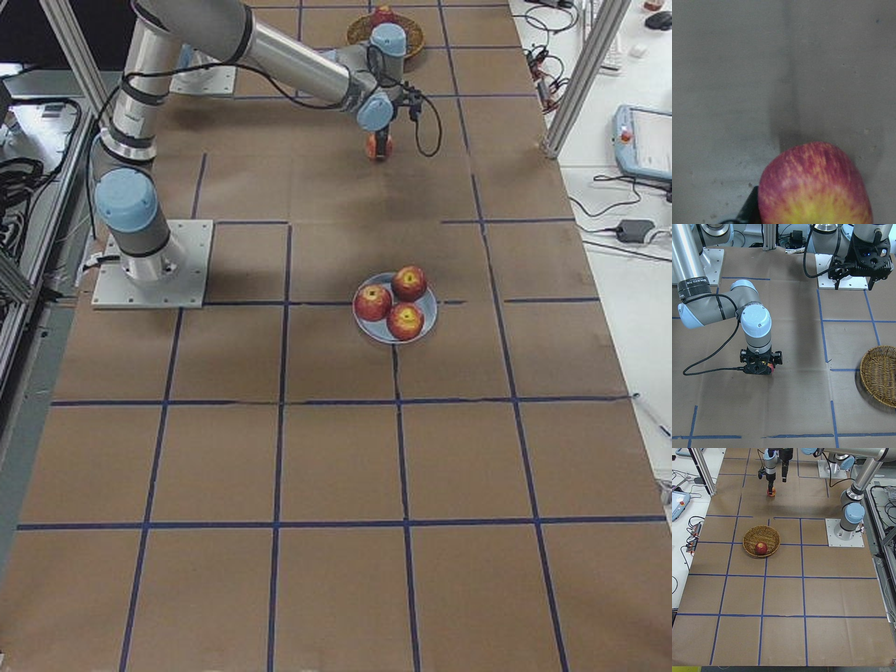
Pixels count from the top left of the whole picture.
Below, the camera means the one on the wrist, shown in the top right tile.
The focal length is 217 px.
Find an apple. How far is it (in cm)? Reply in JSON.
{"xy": [814, 186], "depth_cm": 10.5}
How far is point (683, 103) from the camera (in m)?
0.16
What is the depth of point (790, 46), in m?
0.15
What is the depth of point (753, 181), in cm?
16.5
